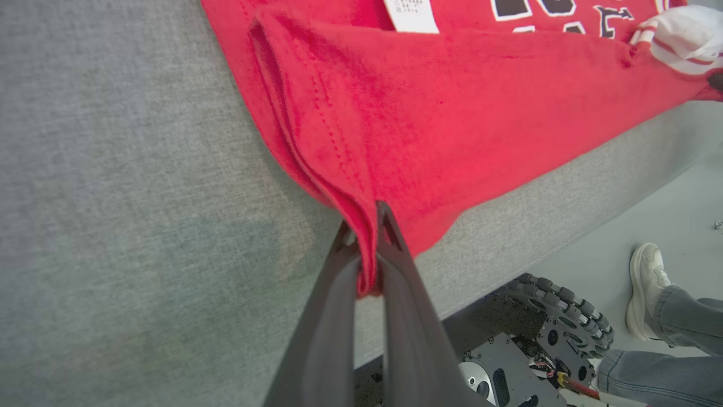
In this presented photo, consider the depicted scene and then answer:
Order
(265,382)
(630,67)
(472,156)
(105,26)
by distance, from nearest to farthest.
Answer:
(105,26) < (265,382) < (472,156) < (630,67)

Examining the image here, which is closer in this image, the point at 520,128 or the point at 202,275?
the point at 202,275

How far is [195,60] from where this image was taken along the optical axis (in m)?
0.094

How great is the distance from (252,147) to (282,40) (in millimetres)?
40

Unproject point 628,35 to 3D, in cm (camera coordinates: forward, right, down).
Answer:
(19.5, 20.1, -12.0)

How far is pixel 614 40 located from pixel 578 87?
0.060 metres

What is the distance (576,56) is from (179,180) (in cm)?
22.4

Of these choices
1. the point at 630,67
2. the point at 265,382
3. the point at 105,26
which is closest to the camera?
the point at 105,26

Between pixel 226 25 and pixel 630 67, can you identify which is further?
pixel 630 67

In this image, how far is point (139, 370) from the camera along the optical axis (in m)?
0.092

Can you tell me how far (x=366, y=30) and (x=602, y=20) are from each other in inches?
7.45

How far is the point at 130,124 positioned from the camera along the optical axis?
87mm

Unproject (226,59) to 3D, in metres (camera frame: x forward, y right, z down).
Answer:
(0.096, -0.048, -0.048)

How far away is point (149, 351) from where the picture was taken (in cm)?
9.3

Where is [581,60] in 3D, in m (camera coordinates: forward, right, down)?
(0.168, 0.139, -0.085)

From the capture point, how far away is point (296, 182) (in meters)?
0.109

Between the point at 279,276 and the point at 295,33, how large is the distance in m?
0.093

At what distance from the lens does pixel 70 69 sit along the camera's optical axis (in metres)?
0.080

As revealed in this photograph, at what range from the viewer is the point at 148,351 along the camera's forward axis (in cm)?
9.2

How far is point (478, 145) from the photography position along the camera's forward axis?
0.461 feet

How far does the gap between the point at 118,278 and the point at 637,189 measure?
0.351 meters

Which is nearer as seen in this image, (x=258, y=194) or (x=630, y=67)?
(x=258, y=194)

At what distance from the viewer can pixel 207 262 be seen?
0.320ft
